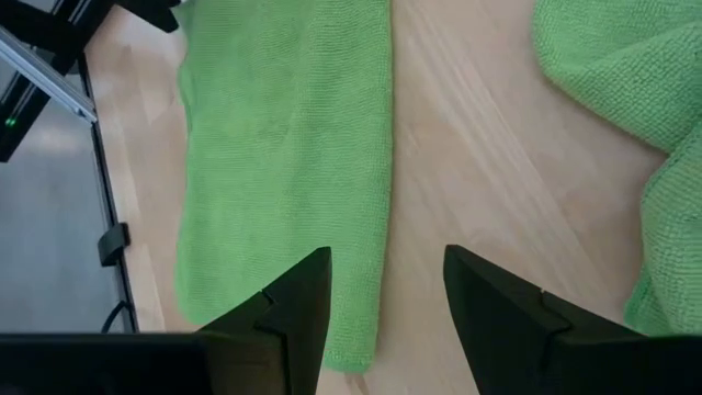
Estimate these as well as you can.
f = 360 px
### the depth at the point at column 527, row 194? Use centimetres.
~17.5 centimetres

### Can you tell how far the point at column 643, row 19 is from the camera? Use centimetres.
~14.7 centimetres

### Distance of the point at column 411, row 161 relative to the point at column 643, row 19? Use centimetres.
~11.9 centimetres

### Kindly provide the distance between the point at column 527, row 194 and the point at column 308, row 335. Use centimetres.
~14.2 centimetres

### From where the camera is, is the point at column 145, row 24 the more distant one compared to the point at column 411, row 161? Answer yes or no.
yes

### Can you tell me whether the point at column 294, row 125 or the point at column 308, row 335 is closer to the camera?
the point at column 308, row 335

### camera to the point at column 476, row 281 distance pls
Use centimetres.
~8.3 centimetres

